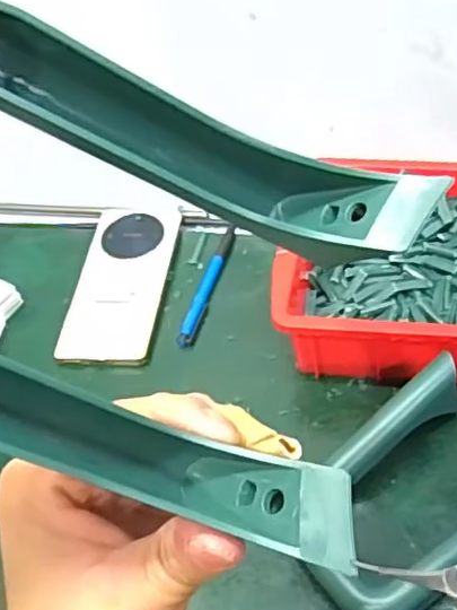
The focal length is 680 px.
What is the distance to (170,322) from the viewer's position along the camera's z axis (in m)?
0.582

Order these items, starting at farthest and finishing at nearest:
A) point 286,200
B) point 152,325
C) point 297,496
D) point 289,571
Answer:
point 152,325, point 289,571, point 286,200, point 297,496

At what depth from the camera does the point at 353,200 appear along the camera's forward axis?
23.1 cm

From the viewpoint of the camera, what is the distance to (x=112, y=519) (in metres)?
0.225

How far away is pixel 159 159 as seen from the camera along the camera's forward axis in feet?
0.783

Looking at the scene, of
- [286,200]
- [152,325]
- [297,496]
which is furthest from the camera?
[152,325]

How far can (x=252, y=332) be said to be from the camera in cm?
55.8

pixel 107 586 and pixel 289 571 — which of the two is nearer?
pixel 107 586

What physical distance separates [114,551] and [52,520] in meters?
0.022

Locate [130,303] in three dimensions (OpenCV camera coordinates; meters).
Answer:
(-0.077, 0.001, 0.591)

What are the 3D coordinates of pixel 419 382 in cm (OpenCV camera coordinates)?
(12.7, 5.1, 43.3)

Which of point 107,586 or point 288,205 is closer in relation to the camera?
point 107,586

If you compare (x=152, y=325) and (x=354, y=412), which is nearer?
(x=354, y=412)

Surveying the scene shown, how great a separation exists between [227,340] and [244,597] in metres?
0.210

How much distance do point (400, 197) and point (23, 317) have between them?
460 mm

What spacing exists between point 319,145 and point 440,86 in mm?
107

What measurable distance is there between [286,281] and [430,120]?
17.5 centimetres

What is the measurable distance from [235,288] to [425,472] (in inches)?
8.95

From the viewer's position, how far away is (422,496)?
0.442 metres

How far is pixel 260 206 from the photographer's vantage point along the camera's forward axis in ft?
0.822

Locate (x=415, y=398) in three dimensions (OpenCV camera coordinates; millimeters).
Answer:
(124, 61, 429)

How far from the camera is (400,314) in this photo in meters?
0.517

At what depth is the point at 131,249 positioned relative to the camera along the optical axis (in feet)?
2.058
